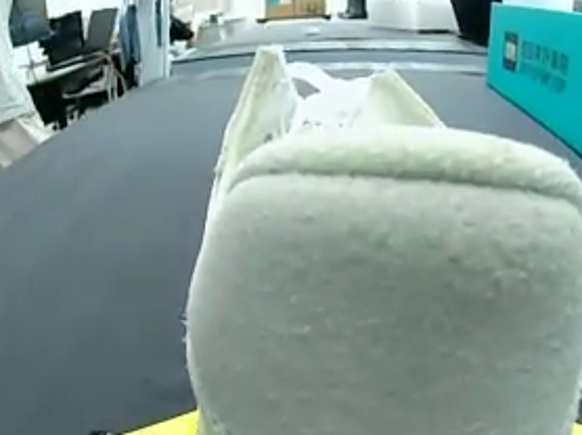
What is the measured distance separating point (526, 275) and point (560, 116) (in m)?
0.444

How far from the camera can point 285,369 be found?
5.5cm

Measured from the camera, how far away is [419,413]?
0.051 m

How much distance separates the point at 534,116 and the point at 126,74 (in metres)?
2.473

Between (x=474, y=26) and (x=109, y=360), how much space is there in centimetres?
150.2

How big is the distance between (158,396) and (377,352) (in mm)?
139

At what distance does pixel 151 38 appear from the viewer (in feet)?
6.574

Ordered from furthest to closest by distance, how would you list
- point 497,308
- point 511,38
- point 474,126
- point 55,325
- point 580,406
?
1. point 511,38
2. point 474,126
3. point 55,325
4. point 580,406
5. point 497,308

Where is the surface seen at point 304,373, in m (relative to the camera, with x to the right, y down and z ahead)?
(0.001, 0.020, 0.054)

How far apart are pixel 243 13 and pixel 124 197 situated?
4197 millimetres

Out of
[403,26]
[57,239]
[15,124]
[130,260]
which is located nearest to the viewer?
[130,260]

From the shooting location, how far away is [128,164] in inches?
16.37

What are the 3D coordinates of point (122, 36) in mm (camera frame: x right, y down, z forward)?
(-1007, -1041, 2272)

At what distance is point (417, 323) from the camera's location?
51mm

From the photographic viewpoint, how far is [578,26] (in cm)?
33.3

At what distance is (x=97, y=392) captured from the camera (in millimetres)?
164

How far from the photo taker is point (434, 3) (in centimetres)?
172.4

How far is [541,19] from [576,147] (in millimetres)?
173

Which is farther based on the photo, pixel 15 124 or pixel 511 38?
pixel 15 124

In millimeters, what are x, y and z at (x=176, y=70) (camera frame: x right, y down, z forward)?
(-346, -432, 1219)

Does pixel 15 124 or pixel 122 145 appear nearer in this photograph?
pixel 122 145

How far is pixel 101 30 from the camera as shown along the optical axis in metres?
2.064
